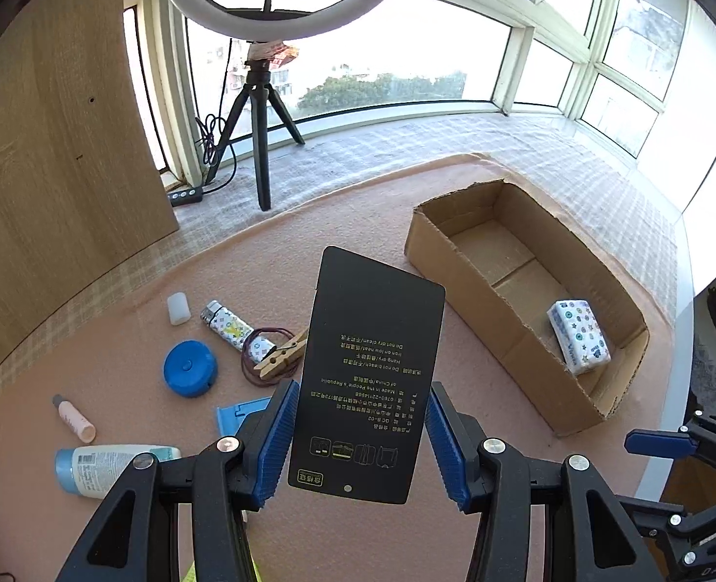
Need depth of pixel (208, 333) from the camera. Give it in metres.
around 0.267 m

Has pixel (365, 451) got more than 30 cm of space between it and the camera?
no

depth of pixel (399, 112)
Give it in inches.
around 24.6 in

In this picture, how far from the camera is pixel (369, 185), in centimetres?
around 42.4 cm

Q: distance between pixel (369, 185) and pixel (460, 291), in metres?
around 0.231 m

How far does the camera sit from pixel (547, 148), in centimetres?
around 67.6 cm

